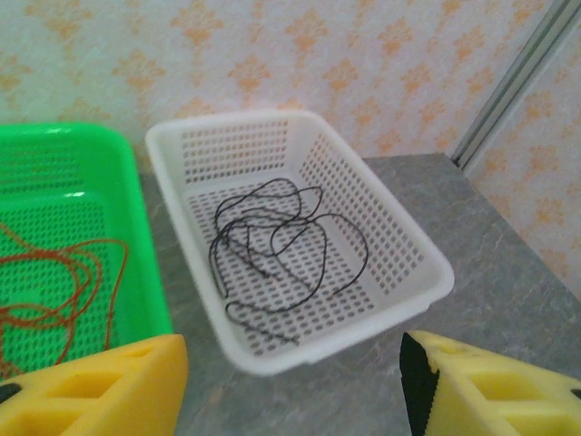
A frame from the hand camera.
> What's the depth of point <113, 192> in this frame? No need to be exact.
Approximately 46cm.
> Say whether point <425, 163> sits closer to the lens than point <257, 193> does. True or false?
False.
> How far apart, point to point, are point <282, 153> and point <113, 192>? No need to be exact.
Approximately 26cm.
